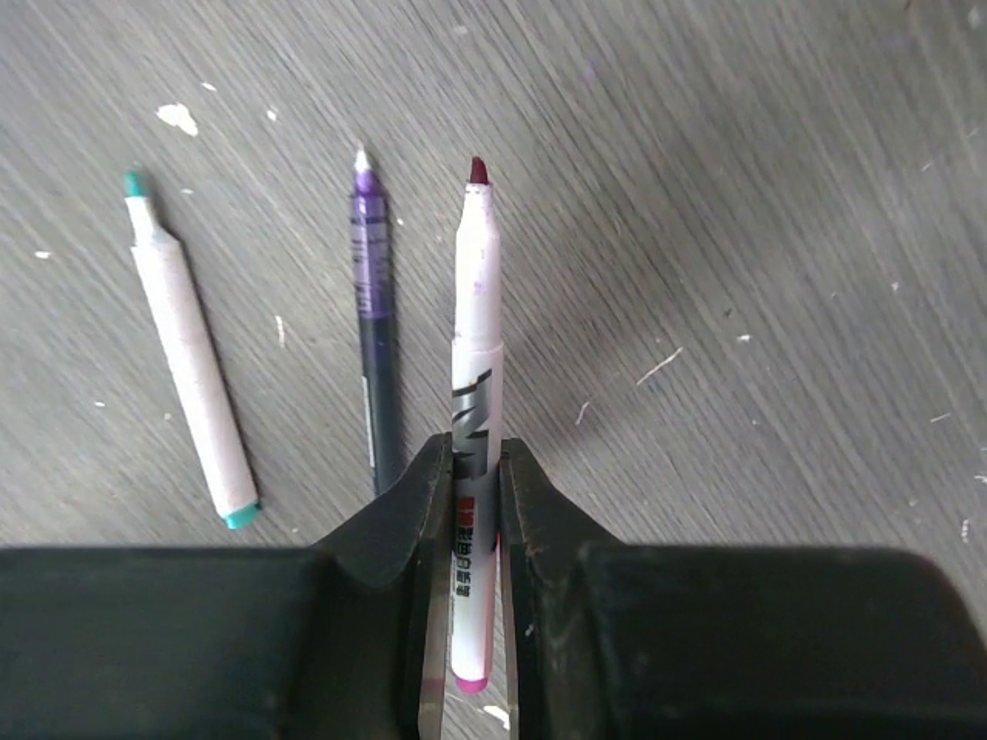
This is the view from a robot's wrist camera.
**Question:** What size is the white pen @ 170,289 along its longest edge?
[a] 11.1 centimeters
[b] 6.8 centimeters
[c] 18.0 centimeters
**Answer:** a

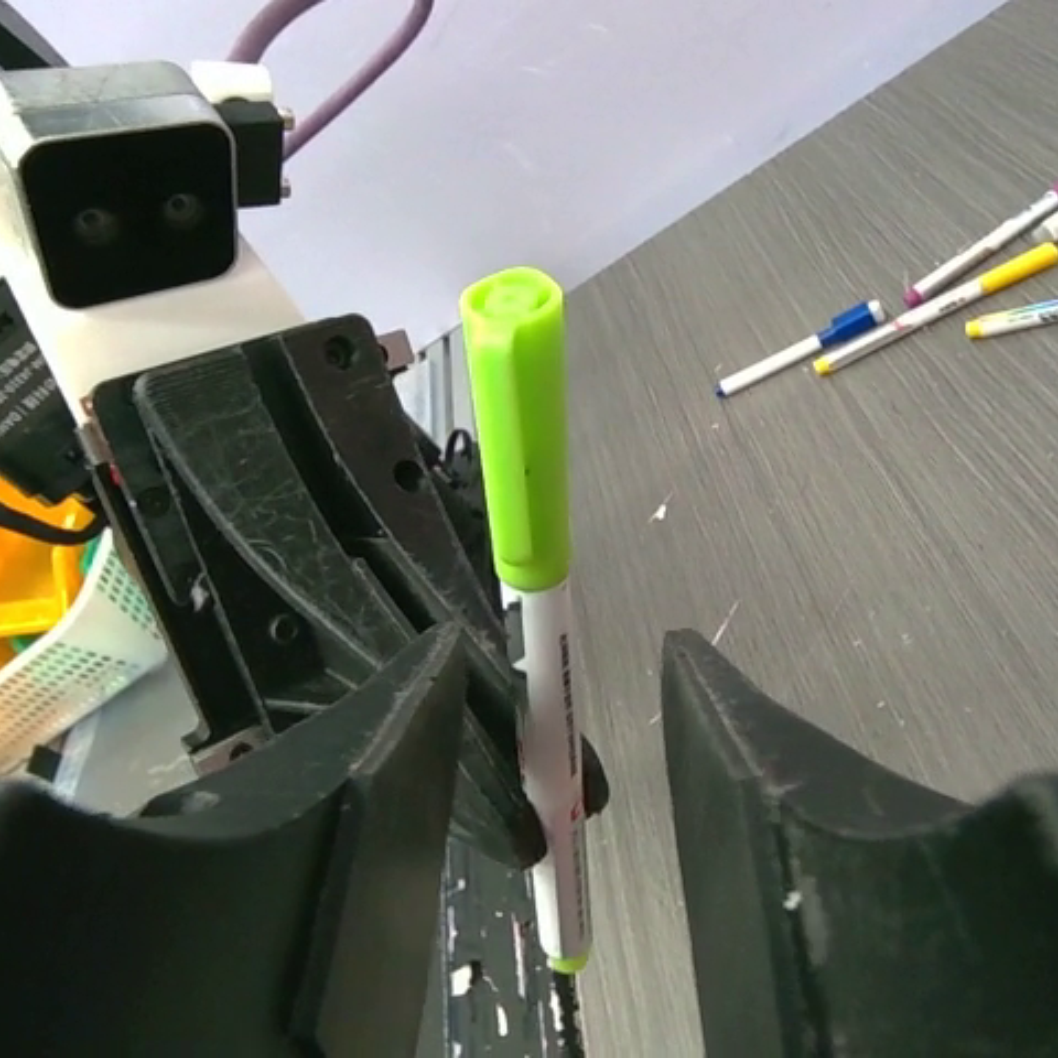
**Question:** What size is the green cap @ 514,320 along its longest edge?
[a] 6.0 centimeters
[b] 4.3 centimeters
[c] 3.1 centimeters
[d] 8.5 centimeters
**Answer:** b

